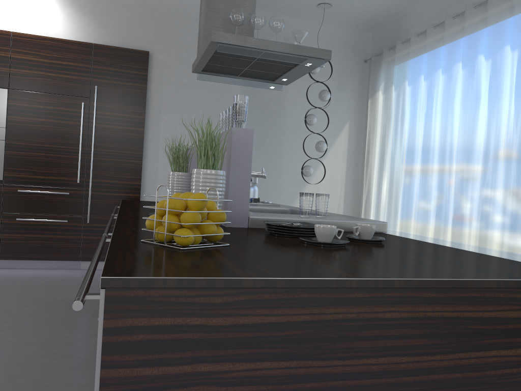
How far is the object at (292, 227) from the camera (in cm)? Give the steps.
Edge pixels: (266, 226), (314, 226)
Physical span ≈ 19.7 cm
Apparent span = 314 - 266 = 48 px
Focal length ≈ 450 px
Depth = focal length * physical span / apparent span = 450 * 19.7 / 48 = 184.7 cm
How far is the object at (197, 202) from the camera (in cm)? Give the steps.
Edge pixels: (187, 202), (207, 202)
Physical span ≈ 5.9 cm
Apparent span = 207 - 187 = 20 px
Depth = focal length * physical span / apparent span = 450 * 5.9 / 20 = 132.8 cm
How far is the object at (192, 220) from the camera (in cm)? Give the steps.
Edge pixels: (180, 219), (201, 219)
Physical span ≈ 6.2 cm
Apparent span = 201 - 180 = 21 px
Depth = focal length * physical span / apparent span = 450 * 6.2 / 21 = 132.9 cm
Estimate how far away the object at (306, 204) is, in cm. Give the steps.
Edge pixels: (306, 192), (305, 216)
Physical span ≈ 12.1 cm
Apparent span = sqrt((306 - 305)^2 + (216 - 192)^2) = 24 px
Depth = focal length * physical span / apparent span = 450 * 12.1 / 24 = 226.9 cm
